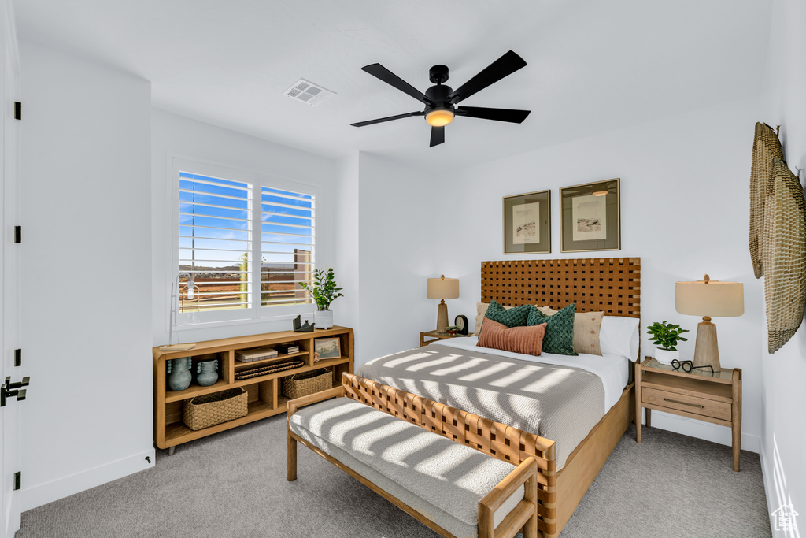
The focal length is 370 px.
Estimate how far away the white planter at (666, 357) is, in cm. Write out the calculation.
Edges: (654, 354), (679, 358)
True size ≈ 20.0 cm
Apparent size = √((679 − 654)² + (358 − 354)²) = 25 px
Depth = focal length × true size / apparent size = 370 × 20.0 / 25 = 296.0 cm
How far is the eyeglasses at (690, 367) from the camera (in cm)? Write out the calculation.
Edges: (671, 365), (713, 368)
True size ≈ 32.2 cm
Apparent size = √((713 − 671)² + (368 − 365)²) = 42 px
Depth = focal length × true size / apparent size = 370 × 32.2 / 42 = 283.7 cm
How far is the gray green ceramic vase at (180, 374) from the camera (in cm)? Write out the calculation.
Edges: (178, 358), (178, 391)
True size ≈ 26.0 cm
Apparent size = 391 − 358 = 33 px
Depth = focal length × true size / apparent size = 370 × 26.0 / 33 = 291.5 cm
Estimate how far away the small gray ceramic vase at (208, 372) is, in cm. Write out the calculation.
Edges: (207, 359), (207, 386)
True size ≈ 22.0 cm
Apparent size = 386 − 359 = 27 px
Depth = focal length × true size / apparent size = 370 × 22.0 / 27 = 301.5 cm
